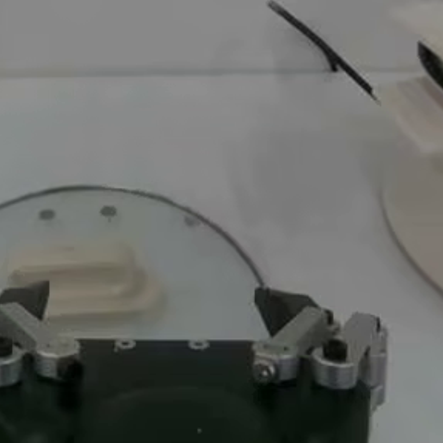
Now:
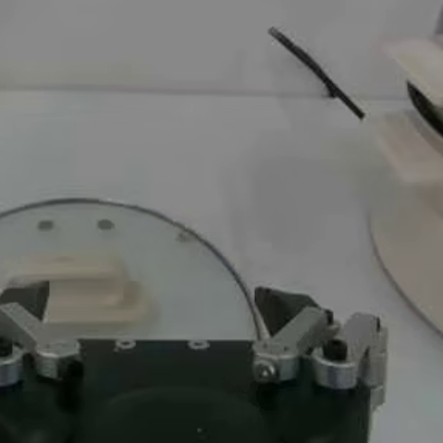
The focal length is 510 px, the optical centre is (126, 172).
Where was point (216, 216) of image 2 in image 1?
[222, 198]
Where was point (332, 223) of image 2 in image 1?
[342, 199]
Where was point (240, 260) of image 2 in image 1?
[249, 241]
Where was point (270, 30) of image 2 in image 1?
[269, 2]
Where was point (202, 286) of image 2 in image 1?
[212, 269]
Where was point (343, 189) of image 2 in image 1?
[351, 164]
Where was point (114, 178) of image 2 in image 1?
[115, 162]
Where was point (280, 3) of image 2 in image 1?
out of view
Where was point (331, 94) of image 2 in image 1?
[335, 68]
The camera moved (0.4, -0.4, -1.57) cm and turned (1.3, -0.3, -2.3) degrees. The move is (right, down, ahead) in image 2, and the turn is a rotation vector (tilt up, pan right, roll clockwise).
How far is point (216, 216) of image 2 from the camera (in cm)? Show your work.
In image 1: (222, 198)
Lens distortion: small
With the camera's turn undone = (222, 198) rotated by (-1.3, 0.3, 2.3) degrees = (224, 214)
Disparity in x = 224 − 216 = 8 px, too small to triangulate
Estimated depth ≈ 48.1 cm
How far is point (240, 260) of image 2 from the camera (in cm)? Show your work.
In image 1: (249, 241)
Lens distortion: small
With the camera's turn undone = (249, 241) rotated by (-1.3, 0.3, 2.3) degrees = (249, 258)
Disparity in x = 249 − 240 = 9 px, too small to triangulate
Estimated depth ≈ 43.9 cm
